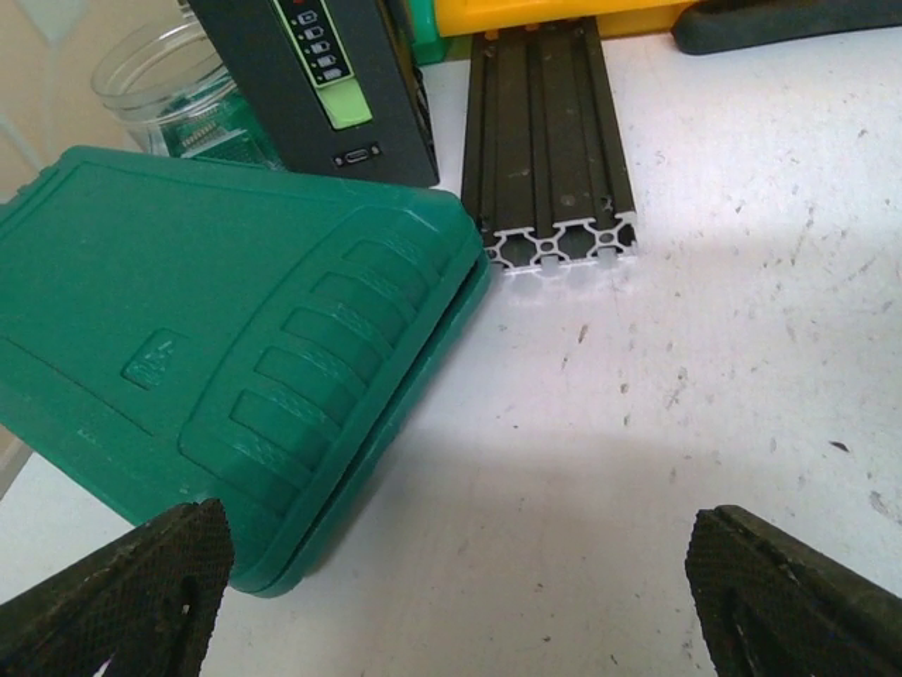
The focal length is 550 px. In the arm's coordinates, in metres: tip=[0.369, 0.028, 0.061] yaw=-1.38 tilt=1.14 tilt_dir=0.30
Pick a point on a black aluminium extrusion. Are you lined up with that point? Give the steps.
Black aluminium extrusion: pixel (543, 141)
Where the gripper would land, going straight down: (517, 610)
Gap right in the image ≈ 0.026 m
Gap up in the image ≈ 0.159 m
Image right, in the arm's axes = (cos(yaw), sin(yaw)) = (cos(-1.38), sin(-1.38)) = (0.190, -0.982)
Image up, in the arm's axes = (-sin(yaw), cos(yaw)) = (0.982, 0.190)
Move = gap right × image right + gap up × image up = 0.026 × (0.190, -0.982) + 0.159 × (0.982, 0.190) = (0.161, 0.005) m
Target = tip + move = (0.369, 0.028) + (0.161, 0.005) = (0.530, 0.033) m
Length of the move = √(0.161² + 0.005²) = 0.161 m
Lined up (within 0.02 m)? 0.161 ≥ 0.02, so no
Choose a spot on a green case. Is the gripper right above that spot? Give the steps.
Green case: pixel (212, 367)
Where the gripper would land, going straight down: (517, 610)
Gap right in the image ≈ -0.069 m
Gap up in the image ≈ 0.053 m
Image right, in the arm's axes = (cos(yaw), sin(yaw)) = (cos(-1.38), sin(-1.38)) = (0.190, -0.982)
Image up, in the arm's axes = (-sin(yaw), cos(yaw)) = (0.982, 0.190)
Move = gap right × image right + gap up × image up = -0.069 × (0.190, -0.982) + 0.053 × (0.982, 0.190) = (0.039, 0.078) m
Target = tip + move = (0.369, 0.028) + (0.039, 0.078) = (0.408, 0.106) m
Length of the move = √(0.039² + 0.078²) = 0.087 m
Lined up (within 0.02 m)? 0.087 ≥ 0.02, so no
